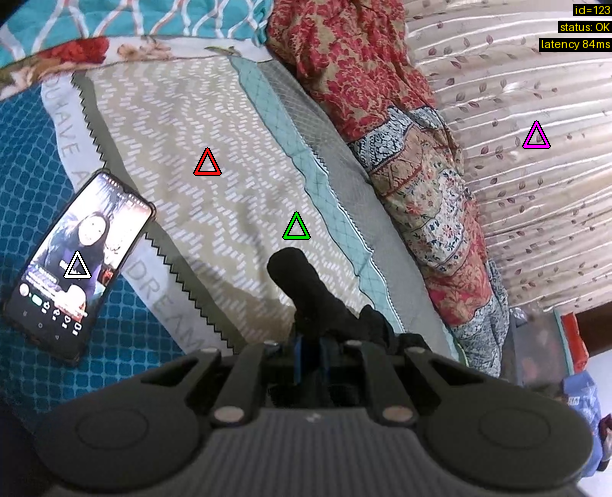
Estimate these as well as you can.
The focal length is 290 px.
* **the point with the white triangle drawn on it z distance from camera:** 16.1 centimetres.
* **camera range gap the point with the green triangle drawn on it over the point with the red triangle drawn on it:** 9.6 centimetres.
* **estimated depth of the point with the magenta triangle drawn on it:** 87.4 centimetres.
